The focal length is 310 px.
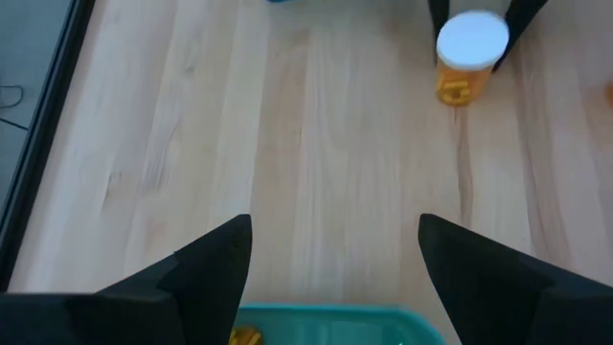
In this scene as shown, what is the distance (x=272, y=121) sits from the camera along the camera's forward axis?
0.32 m

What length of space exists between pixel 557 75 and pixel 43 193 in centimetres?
56.4

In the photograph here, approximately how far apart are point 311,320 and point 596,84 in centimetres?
29.6

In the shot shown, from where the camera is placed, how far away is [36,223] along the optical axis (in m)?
0.37

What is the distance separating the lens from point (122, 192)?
0.35m

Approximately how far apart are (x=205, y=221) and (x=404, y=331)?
0.20 m

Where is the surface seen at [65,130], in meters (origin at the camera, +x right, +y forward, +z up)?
(-0.321, 0.404, 0.059)

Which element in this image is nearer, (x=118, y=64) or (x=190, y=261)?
(x=190, y=261)

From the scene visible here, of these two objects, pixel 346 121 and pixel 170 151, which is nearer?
pixel 346 121

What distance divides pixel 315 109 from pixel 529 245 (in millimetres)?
212

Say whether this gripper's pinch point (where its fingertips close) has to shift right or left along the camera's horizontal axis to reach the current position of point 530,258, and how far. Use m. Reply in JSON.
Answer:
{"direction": "right", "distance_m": 0.042}

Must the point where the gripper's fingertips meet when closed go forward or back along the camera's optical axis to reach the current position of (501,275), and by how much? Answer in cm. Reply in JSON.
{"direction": "back", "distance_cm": 4.2}

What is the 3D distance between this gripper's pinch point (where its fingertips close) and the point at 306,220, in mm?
171

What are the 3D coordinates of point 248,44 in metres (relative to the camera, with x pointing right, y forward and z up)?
(-0.070, 0.356, 0.151)

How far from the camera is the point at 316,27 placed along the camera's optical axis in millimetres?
336

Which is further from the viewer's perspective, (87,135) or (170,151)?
(87,135)

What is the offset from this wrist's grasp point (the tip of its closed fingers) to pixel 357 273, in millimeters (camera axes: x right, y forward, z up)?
(30, 145, -61)

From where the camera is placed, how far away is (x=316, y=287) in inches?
10.24

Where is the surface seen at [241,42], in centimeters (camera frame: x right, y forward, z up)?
(-7.8, 36.0, 15.5)

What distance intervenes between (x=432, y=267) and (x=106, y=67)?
479 mm

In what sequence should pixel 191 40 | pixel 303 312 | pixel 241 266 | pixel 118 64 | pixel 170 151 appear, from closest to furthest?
pixel 241 266
pixel 303 312
pixel 170 151
pixel 191 40
pixel 118 64

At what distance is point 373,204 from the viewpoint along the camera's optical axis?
267 millimetres

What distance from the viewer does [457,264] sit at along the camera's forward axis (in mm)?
84

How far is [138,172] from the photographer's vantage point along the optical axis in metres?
0.35

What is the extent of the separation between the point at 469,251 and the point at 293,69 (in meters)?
0.29

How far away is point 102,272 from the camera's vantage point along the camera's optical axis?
0.33 m

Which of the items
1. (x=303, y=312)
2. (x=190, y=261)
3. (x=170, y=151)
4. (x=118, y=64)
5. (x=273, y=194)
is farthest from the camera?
(x=118, y=64)
